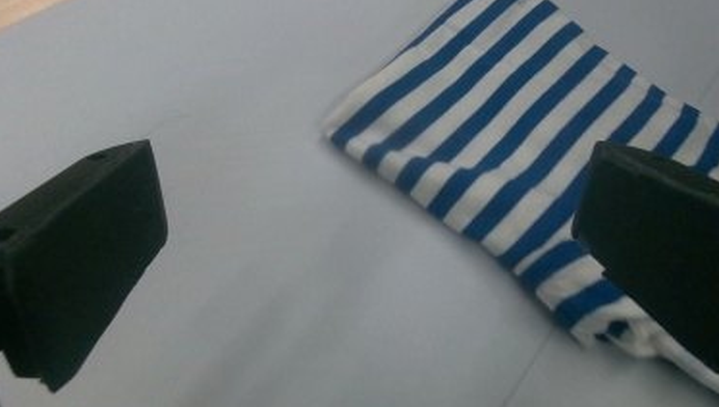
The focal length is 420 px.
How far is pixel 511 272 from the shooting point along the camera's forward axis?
184mm

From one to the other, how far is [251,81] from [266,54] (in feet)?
0.068

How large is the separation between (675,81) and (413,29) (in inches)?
6.19

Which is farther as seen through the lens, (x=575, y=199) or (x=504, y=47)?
(x=504, y=47)

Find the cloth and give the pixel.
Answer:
(531,128)

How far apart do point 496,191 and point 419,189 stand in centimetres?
3.1

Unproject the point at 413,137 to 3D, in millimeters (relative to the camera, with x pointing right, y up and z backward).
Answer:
(25, 30, -193)

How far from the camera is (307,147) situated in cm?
20.0

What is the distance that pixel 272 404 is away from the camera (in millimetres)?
149

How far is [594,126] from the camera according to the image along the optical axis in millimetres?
208

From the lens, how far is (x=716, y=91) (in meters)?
0.251

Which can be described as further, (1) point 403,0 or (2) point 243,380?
(1) point 403,0

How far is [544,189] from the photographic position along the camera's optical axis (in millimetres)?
184

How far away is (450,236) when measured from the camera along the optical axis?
18.9 centimetres

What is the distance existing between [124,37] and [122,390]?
0.179m

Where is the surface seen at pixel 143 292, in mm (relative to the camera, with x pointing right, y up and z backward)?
(-85, -35, -161)

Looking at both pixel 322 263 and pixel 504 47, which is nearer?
pixel 322 263

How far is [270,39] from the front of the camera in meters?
0.230
